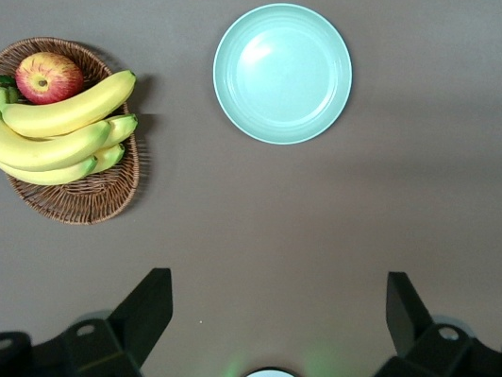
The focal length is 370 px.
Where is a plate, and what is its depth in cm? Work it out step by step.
Pixel: (282, 59)
Opposite edges: (282, 4), (282, 144)
Span in pixels = 144 - 4 = 140 px
Actual span: about 19.8 cm
Depth = focal length * actual span / span in pixels = 370 * 19.8 / 140 = 52.3 cm
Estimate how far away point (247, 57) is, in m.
0.534
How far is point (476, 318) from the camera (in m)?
0.661
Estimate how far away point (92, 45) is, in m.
0.534
